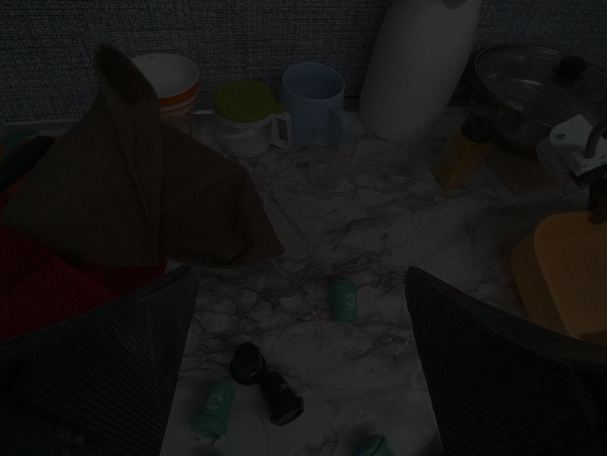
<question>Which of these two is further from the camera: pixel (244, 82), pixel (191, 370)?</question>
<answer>pixel (244, 82)</answer>
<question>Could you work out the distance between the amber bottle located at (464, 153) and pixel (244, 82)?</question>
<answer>approximately 0.318m</answer>
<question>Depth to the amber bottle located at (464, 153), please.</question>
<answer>approximately 0.498m</answer>
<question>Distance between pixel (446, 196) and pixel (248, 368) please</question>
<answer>approximately 0.377m</answer>
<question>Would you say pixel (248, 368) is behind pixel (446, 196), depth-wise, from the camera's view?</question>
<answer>no</answer>
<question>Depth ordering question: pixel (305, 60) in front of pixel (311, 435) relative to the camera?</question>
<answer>no</answer>
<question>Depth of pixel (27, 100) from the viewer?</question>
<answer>approximately 0.553m</answer>
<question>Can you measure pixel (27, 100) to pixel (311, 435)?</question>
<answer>approximately 0.609m</answer>
